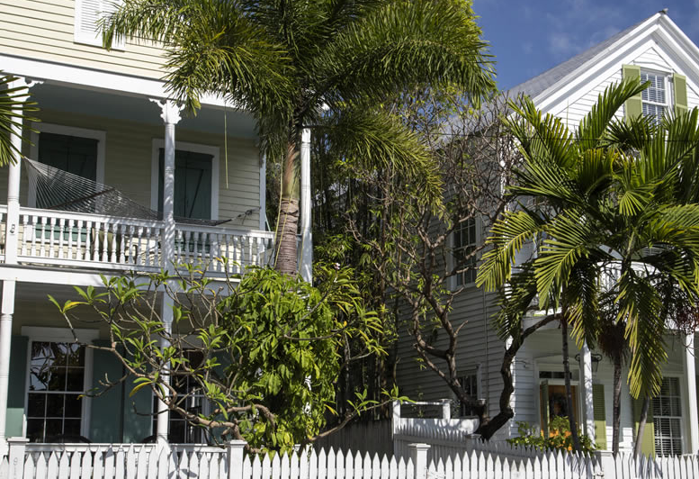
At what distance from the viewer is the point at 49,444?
499 inches

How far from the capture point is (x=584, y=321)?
33.4 feet

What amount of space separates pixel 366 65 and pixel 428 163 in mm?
1694

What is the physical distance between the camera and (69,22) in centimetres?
1391

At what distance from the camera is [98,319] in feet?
50.3

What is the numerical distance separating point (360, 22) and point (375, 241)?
17.3ft

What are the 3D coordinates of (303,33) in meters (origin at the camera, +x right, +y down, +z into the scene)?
(-0.61, -2.75, 11.96)

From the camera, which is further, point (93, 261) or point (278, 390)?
point (93, 261)

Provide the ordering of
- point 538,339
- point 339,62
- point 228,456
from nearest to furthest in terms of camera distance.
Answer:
point 228,456 < point 339,62 < point 538,339

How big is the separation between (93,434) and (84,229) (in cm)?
341

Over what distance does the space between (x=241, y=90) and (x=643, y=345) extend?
5.72 m

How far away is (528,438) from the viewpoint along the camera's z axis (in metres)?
13.6

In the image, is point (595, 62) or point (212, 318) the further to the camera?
point (595, 62)

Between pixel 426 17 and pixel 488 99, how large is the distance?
1433mm

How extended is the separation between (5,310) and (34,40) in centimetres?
418

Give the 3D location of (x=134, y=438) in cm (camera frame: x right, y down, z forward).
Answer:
(-359, 331, 1500)

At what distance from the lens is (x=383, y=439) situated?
1572 centimetres

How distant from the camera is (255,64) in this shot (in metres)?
11.1

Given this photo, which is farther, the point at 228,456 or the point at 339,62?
the point at 339,62

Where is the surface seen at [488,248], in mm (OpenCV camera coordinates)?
(2498, 170, 16127)

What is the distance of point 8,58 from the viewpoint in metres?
13.1

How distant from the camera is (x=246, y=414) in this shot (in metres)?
10.2

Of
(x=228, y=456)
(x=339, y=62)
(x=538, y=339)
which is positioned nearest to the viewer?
(x=228, y=456)
